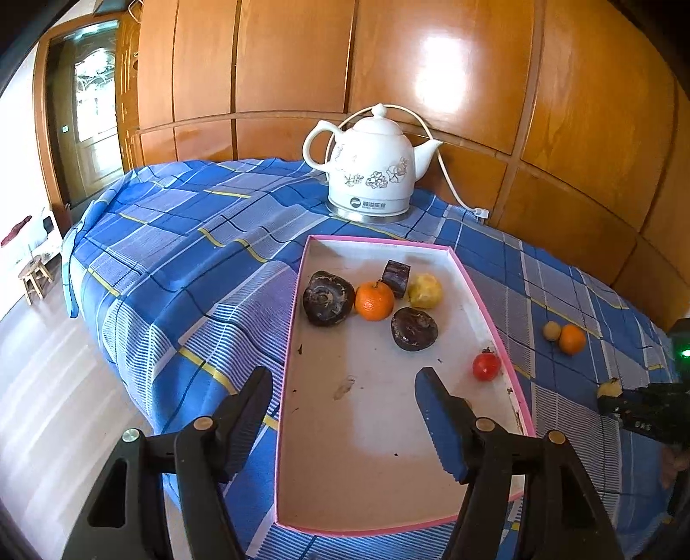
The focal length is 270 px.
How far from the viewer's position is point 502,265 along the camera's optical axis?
0.379 meters

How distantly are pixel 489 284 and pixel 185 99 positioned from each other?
1.098 m

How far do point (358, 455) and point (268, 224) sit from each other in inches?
13.11

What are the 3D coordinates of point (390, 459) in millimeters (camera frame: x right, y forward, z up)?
(35, 163, -114)

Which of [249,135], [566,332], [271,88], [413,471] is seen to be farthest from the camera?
[249,135]

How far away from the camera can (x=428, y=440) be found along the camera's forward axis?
174 mm

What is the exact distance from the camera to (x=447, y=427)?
2.92 inches

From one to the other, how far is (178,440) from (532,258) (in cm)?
56.9

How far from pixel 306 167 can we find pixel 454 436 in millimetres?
685

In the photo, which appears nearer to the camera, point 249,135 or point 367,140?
point 367,140

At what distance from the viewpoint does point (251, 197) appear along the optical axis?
432mm

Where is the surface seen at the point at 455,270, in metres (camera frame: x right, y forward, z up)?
(0.141, 0.309, 0.038)

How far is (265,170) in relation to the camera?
2.039ft

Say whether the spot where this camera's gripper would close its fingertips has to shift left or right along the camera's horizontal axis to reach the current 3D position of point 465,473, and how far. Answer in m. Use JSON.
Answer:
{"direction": "right", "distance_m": 0.035}

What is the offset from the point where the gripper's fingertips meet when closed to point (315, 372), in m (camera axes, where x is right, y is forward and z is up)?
(-0.022, 0.084, -0.025)

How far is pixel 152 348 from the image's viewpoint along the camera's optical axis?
0.197 m

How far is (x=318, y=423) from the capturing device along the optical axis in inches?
7.14

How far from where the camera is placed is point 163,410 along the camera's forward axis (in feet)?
0.577

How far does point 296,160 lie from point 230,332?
0.597 m

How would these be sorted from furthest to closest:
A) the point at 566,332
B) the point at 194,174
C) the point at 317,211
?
the point at 194,174 → the point at 317,211 → the point at 566,332

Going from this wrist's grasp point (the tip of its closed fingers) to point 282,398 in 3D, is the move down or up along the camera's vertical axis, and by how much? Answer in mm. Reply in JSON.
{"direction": "down", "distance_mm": 30}

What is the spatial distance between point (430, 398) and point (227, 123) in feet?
2.953

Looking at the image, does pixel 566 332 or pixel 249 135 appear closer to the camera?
pixel 566 332

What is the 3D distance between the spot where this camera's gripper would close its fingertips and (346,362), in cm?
9.5

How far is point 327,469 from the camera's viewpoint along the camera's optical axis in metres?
0.155

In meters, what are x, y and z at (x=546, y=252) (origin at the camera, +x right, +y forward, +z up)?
(0.449, 0.449, 0.107)

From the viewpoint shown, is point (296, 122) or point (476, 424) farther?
point (296, 122)
